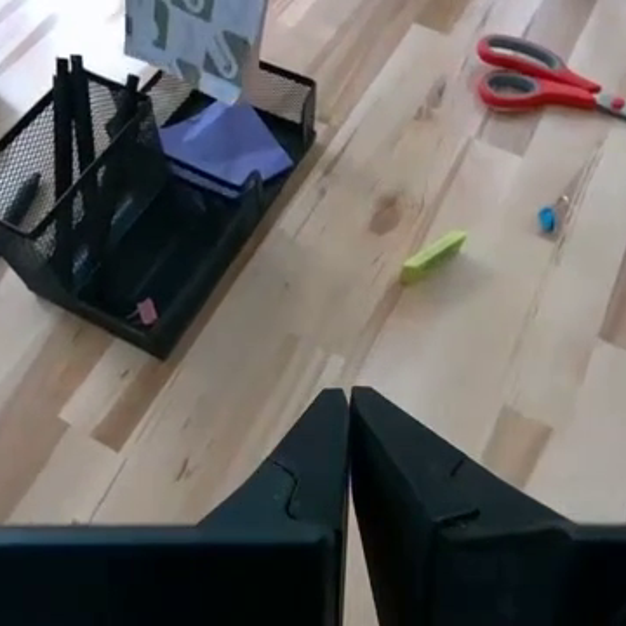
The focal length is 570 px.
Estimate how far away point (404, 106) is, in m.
0.442
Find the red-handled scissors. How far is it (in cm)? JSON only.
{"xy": [534, 84], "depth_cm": 44.4}
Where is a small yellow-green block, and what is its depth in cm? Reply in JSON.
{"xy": [446, 246], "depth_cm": 36.2}
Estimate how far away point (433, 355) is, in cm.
34.8
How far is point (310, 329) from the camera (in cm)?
35.5
